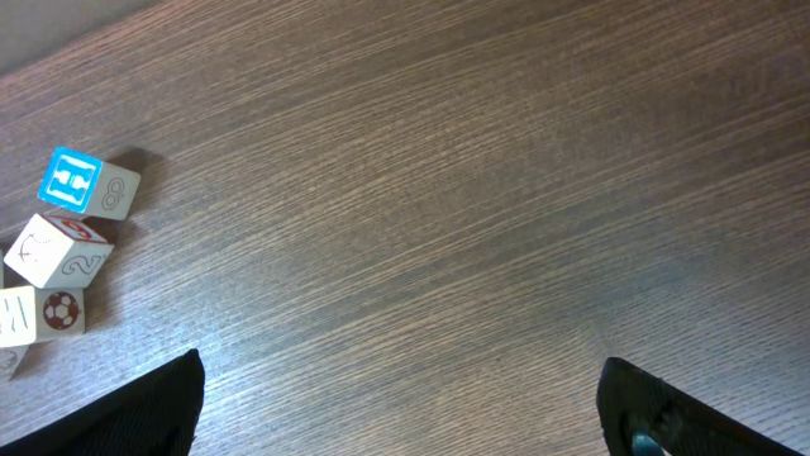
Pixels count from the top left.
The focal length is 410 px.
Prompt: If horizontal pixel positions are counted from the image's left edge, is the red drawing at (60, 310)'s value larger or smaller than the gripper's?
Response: smaller

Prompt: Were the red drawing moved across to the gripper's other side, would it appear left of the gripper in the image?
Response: no

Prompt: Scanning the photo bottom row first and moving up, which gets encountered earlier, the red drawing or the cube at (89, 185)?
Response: the red drawing

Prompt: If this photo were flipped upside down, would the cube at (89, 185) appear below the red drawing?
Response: yes

